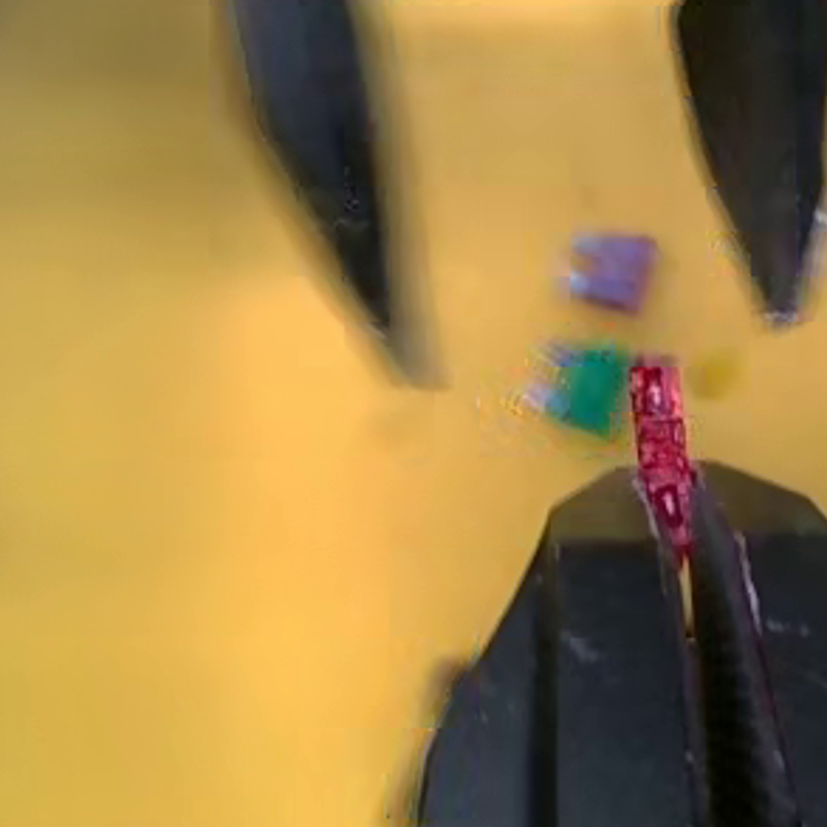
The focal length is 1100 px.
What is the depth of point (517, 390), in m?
0.228
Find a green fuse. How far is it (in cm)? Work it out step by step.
Pixel: (582, 385)
Edges: (569, 428), (597, 343)
Span in pixels = √((597 - 569)² + (428 - 343)²) = 89 px
True span ≈ 1.9 cm
Depth = focal length · true span / span in pixels = 1100 · 1.9 / 89 = 23.5 cm
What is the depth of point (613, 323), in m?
0.235
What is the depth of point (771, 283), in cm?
13.9
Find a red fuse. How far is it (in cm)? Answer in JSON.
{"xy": [661, 455], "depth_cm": 9.4}
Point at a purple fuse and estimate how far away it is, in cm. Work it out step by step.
Pixel: (616, 266)
Edges: (570, 259), (650, 279)
Span in pixels = √((650 - 570)² + (279 - 259)²) = 82 px
True span ≈ 1.8 cm
Depth = focal length · true span / span in pixels = 1100 · 1.8 / 82 = 24.1 cm
